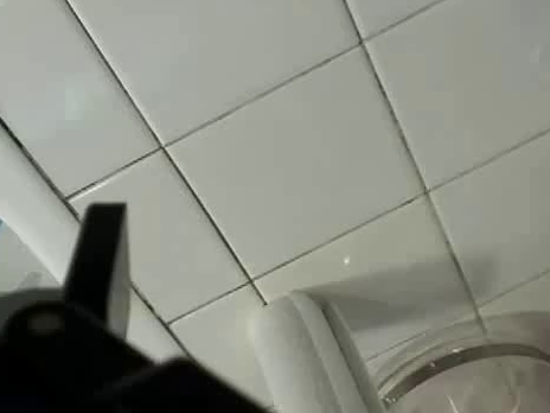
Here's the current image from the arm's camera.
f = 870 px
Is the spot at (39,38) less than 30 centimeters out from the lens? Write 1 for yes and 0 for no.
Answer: 0
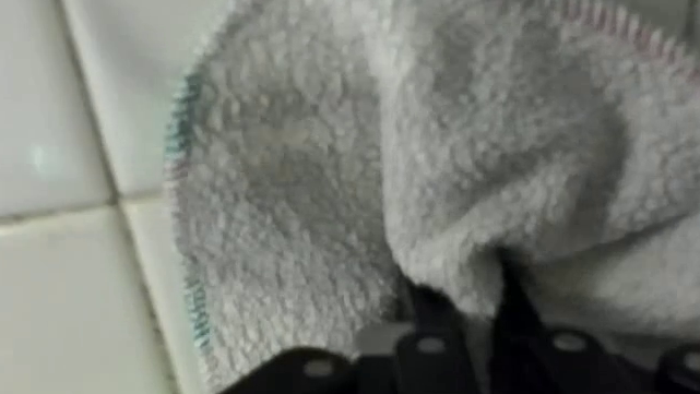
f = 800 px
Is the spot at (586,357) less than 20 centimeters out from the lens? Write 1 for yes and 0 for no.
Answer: 1
